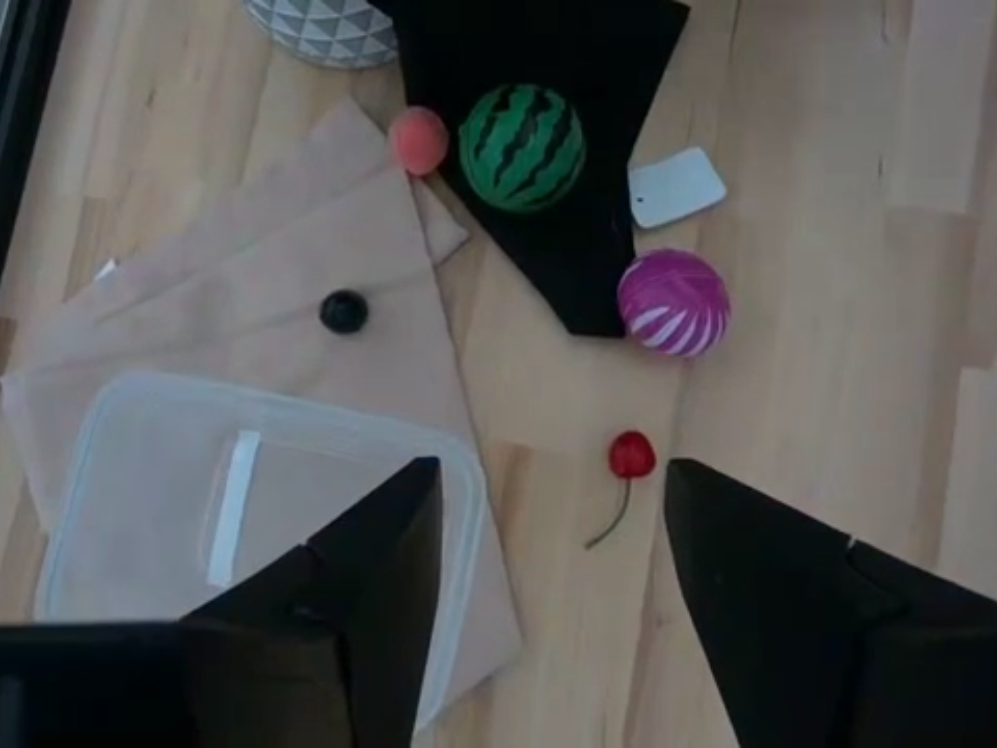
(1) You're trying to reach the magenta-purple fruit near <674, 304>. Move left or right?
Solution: right
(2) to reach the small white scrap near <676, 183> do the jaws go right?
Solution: yes
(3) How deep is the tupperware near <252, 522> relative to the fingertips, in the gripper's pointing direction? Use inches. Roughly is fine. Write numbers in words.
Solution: eight inches
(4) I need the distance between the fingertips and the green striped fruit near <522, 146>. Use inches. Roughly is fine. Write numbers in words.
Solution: nine inches
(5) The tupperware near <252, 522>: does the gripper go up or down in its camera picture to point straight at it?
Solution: down
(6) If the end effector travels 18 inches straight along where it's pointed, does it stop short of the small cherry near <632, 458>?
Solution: no
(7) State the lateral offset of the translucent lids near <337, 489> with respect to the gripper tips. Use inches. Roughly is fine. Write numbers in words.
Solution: left: four inches
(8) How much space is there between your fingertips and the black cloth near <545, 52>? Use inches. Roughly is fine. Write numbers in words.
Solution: thirteen inches
